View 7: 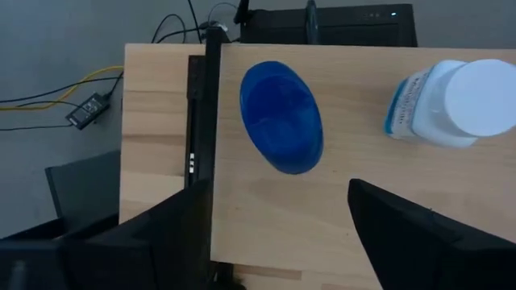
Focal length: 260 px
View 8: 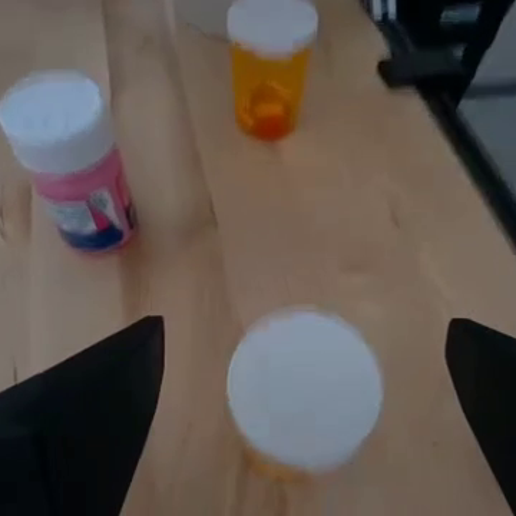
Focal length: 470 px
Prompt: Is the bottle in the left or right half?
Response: left

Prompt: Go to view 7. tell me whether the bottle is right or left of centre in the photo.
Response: right

